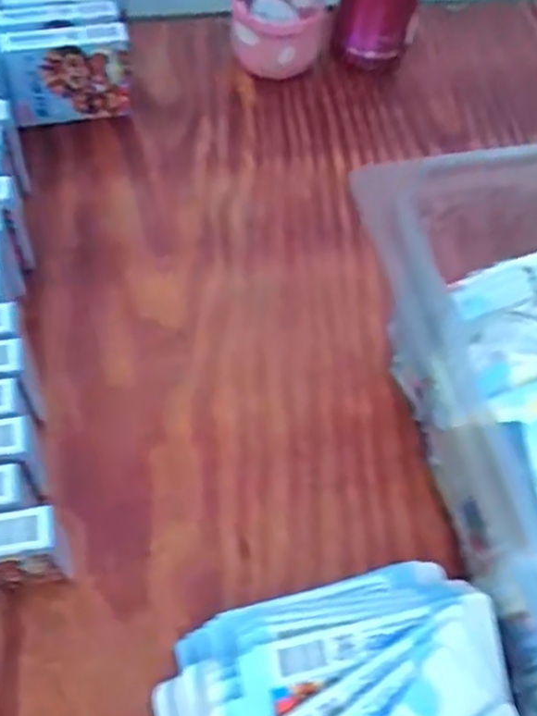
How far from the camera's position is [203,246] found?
0.486 m

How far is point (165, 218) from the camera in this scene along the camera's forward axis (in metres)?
0.495

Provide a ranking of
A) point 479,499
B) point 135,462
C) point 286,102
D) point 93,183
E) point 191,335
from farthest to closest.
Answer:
1. point 286,102
2. point 93,183
3. point 191,335
4. point 135,462
5. point 479,499

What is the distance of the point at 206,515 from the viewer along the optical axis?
1.285ft

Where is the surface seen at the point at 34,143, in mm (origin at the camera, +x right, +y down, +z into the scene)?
(-183, -168, 535)

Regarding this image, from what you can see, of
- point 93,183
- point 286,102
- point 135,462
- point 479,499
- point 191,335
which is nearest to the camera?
point 479,499

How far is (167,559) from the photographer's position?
0.376 m

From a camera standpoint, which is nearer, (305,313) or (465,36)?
(305,313)

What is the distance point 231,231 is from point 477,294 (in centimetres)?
18.8

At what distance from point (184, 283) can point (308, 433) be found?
137 millimetres

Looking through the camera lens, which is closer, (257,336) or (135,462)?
(135,462)

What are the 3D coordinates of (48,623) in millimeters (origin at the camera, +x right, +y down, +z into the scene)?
(-118, 142, 355)

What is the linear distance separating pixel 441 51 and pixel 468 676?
521 mm

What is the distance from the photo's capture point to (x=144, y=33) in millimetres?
600

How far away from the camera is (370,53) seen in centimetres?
60.4

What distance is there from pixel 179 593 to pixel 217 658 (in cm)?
5.5

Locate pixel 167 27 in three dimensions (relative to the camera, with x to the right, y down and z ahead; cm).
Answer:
(-9.0, -29.4, 61.2)

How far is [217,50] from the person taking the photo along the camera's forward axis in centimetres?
59.2

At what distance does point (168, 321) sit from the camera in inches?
18.05

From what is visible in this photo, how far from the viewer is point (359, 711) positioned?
299 millimetres

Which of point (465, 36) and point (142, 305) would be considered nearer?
point (142, 305)

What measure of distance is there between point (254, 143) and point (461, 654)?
40.1 centimetres

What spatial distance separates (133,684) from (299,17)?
495 mm
